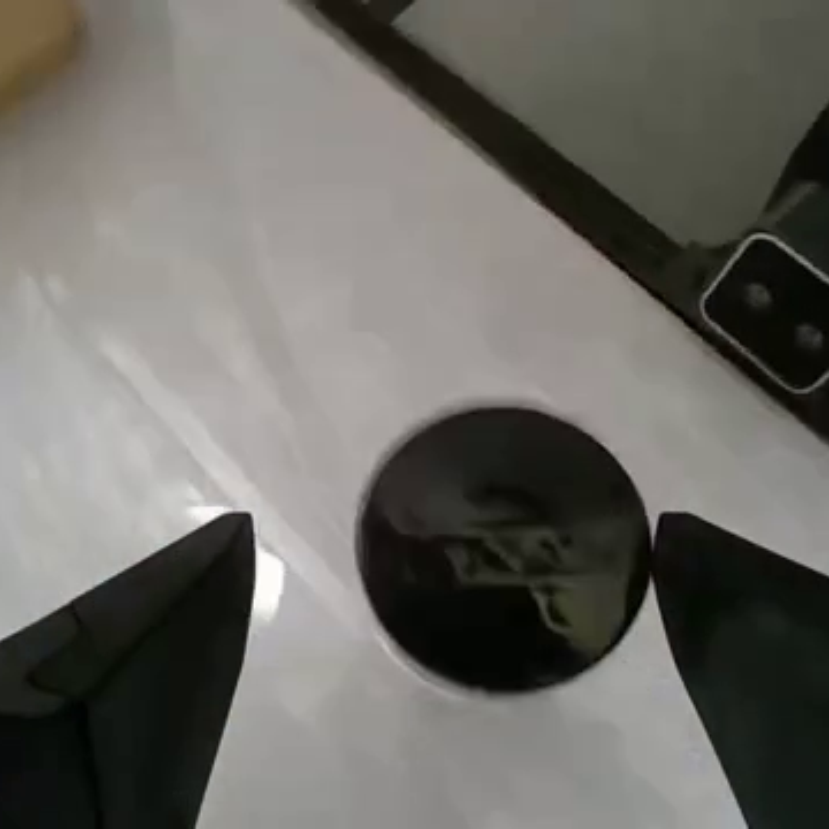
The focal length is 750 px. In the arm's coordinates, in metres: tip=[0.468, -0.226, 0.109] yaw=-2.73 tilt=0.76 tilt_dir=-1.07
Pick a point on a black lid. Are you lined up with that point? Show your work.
Black lid: at (505, 549)
Spot straight below the gripper: (463, 551)
Offset right in the picture ≈ 0.006 m
Offset up in the picture ≈ -0.001 m
Picture right, in the arm's axes = (cos(yaw), sin(yaw)) = (cos(-2.73), sin(-2.73)) = (-0.916, -0.400)
Picture up, in the arm's axes = (-sin(yaw), cos(yaw)) = (0.400, -0.916)
Move = offset right * picture right + offset up * picture up = 0.006 * (-0.916, -0.400) + (-0.001) * (0.400, -0.916) = (-0.006, -0.001) m
Goal = tip + move = (0.468, -0.226) + (-0.006, -0.001) = (0.462, -0.227) m
Distance to move = sqrt((-0.006)^2 + (-0.001)^2) = 0.006 m
Lined up (within 0.02 m)? 0.006 < 0.02, so yes
